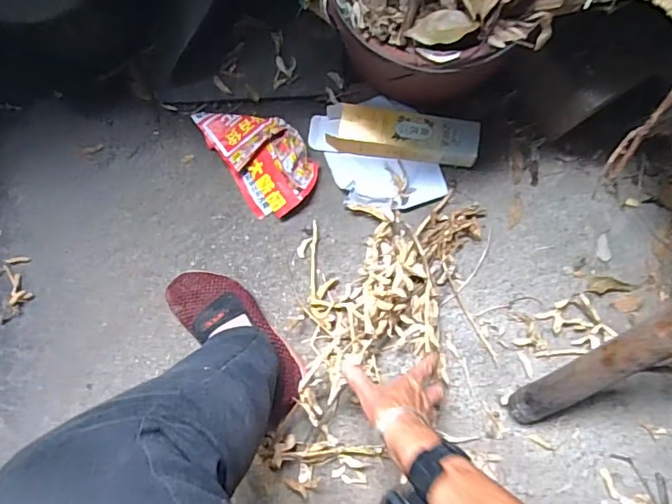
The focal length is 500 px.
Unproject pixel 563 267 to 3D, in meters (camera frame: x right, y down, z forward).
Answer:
(0.318, 0.022, 0.702)

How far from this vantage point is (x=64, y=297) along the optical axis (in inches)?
28.96

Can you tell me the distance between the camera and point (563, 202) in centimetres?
71.2

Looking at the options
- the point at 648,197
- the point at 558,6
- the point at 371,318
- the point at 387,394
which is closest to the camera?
the point at 558,6

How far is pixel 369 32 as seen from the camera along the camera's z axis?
486 millimetres

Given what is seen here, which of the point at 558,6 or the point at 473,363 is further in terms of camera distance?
the point at 473,363

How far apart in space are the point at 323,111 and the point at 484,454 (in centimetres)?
52.4

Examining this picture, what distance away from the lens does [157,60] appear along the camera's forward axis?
732 millimetres

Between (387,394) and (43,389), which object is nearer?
(387,394)

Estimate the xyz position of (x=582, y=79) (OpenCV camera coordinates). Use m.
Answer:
(0.286, -0.201, 0.584)

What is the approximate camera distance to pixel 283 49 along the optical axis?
73.1cm

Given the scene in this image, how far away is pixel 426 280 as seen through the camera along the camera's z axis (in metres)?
0.67

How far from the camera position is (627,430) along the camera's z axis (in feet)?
2.21

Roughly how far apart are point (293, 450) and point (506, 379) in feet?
1.00

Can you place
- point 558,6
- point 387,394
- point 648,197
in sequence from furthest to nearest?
point 648,197 → point 387,394 → point 558,6

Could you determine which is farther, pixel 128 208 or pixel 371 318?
pixel 128 208

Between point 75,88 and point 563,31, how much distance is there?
680 mm

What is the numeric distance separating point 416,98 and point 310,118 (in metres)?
0.16

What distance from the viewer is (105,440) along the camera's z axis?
0.955ft

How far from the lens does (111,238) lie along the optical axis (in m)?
0.74

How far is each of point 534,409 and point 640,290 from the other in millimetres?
235

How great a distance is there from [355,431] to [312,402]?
10.8 cm

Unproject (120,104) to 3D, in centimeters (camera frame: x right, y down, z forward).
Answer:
(-32.2, -22.2, 75.2)
